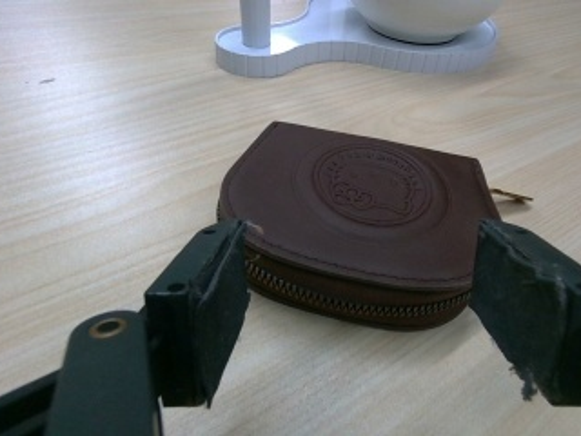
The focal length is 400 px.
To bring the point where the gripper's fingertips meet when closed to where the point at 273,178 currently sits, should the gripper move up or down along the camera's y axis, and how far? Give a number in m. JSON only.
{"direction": "up", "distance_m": 0.023}

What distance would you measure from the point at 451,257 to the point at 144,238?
12.0 centimetres

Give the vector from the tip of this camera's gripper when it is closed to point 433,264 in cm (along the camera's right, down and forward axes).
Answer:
(2.8, 0.8, 1.9)

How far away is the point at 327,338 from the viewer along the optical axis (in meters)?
0.14

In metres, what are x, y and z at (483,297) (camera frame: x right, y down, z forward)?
(0.046, 0.019, 0.089)

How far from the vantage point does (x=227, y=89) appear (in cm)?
25.9

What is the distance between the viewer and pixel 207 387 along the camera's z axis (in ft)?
0.24

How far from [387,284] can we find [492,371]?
0.05 meters

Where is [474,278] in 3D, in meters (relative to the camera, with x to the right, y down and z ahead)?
(0.046, 0.015, 0.093)

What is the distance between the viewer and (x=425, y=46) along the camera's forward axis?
295 millimetres

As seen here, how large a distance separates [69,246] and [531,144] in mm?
249

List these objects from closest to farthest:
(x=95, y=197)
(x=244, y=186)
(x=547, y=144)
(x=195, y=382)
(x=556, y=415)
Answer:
(x=195, y=382), (x=556, y=415), (x=244, y=186), (x=95, y=197), (x=547, y=144)

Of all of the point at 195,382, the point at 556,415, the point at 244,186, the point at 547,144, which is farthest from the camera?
the point at 547,144

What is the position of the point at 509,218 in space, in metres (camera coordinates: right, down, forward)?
(0.106, 0.000, 0.181)

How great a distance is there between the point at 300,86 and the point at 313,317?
17.6cm

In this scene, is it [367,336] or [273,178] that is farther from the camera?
[273,178]

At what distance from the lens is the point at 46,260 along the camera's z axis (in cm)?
15.8

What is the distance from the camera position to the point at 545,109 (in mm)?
261

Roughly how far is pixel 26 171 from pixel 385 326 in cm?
17.7

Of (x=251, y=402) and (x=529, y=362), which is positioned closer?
(x=529, y=362)

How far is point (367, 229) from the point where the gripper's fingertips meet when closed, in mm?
30

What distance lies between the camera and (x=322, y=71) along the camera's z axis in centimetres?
28.5

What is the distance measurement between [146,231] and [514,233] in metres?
0.14

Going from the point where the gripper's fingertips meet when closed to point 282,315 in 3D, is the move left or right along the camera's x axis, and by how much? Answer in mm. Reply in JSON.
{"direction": "left", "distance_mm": 23}

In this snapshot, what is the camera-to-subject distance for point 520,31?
0.37 m

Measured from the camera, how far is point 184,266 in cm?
7.8

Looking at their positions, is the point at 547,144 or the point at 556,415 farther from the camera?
the point at 547,144
